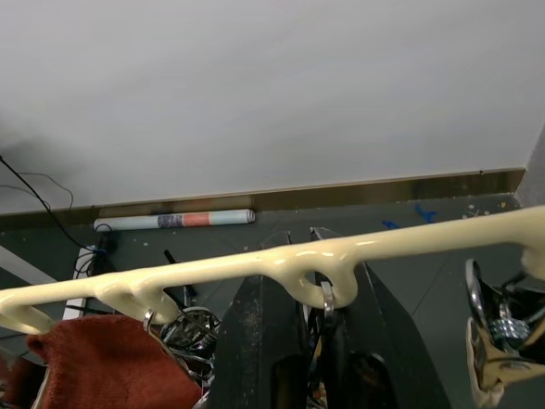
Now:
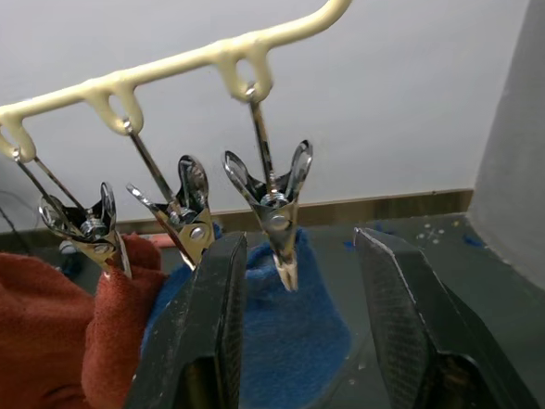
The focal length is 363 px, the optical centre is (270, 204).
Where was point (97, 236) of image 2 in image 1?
moved
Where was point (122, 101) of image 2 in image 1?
moved
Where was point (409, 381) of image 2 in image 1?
on the gripper
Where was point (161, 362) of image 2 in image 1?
on the gripper
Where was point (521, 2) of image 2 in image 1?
out of view
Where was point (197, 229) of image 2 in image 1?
moved
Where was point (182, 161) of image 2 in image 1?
moved
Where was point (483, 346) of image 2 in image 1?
on the gripper
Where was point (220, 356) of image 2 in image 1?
on the gripper
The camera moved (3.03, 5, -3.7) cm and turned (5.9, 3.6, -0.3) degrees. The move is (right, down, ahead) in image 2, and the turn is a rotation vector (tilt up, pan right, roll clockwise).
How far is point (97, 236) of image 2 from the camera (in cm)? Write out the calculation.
Match in image 1: it moved, so can't triangulate
Depth by eye: about 14.3 cm
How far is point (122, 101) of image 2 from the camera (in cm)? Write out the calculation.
Match in image 1: it moved, so can't triangulate
Depth by eye: about 14.3 cm
